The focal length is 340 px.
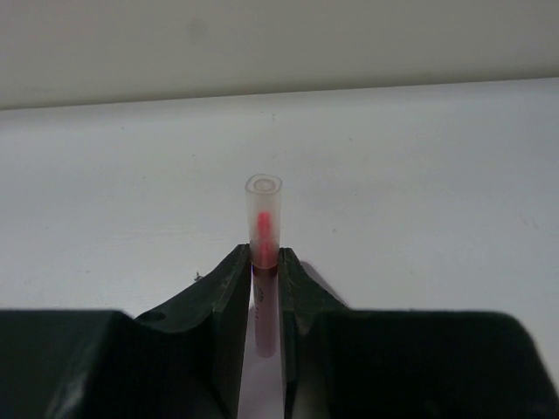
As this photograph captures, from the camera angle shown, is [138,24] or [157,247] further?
[138,24]

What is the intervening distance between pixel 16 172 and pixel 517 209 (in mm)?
567

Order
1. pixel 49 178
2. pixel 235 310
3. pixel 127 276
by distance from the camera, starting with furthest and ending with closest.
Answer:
pixel 49 178, pixel 127 276, pixel 235 310

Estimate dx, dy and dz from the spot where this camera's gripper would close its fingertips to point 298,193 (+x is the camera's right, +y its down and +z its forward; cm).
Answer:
(3.0, -4.0, 22.8)

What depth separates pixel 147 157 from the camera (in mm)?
404

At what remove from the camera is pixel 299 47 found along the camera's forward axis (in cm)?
41.7

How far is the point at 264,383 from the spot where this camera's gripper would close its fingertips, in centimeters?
16.6

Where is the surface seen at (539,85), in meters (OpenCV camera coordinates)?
(0.372, -0.183, 0.477)

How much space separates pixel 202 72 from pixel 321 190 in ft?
0.719

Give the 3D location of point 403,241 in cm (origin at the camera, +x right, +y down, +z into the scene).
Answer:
(13.0, 2.7, 34.7)

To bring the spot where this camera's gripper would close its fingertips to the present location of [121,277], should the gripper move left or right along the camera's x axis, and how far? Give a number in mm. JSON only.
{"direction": "left", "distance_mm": 142}

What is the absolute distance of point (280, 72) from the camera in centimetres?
44.6

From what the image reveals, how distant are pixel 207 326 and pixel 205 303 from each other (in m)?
0.021

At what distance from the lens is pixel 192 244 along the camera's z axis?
345 millimetres

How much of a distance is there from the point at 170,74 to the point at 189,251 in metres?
0.239

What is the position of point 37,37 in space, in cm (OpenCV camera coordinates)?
(-26.4, -19.7, 37.5)

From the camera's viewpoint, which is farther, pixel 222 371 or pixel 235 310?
pixel 235 310

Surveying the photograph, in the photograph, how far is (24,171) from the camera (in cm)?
39.3

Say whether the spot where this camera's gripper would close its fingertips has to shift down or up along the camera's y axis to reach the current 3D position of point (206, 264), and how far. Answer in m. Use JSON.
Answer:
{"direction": "down", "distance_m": 0.031}

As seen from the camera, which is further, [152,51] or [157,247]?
[152,51]

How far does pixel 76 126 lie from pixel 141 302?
261 millimetres

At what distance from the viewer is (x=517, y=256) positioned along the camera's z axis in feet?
1.110

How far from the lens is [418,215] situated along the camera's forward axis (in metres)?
0.364

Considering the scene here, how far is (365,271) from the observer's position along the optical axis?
0.330m

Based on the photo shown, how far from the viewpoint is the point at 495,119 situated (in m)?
0.442

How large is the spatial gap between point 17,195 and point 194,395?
42.0 centimetres

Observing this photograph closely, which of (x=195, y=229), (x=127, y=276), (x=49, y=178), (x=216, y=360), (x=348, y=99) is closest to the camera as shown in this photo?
(x=216, y=360)
